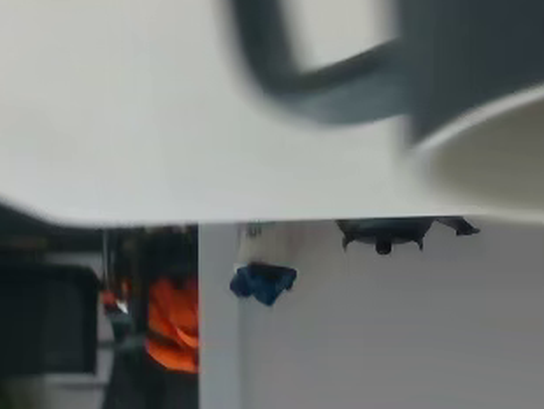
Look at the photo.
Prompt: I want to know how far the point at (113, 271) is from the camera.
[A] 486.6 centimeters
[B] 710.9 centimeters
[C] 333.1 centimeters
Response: C

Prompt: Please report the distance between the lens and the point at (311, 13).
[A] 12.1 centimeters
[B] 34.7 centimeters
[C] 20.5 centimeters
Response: B

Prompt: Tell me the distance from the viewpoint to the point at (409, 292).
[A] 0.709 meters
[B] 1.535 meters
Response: B

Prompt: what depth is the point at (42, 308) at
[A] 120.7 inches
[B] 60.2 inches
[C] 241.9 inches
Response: A

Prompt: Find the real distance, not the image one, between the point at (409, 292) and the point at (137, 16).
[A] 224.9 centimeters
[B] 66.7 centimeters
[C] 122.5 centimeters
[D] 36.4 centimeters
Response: C

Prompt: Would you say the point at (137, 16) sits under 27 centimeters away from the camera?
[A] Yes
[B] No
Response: B

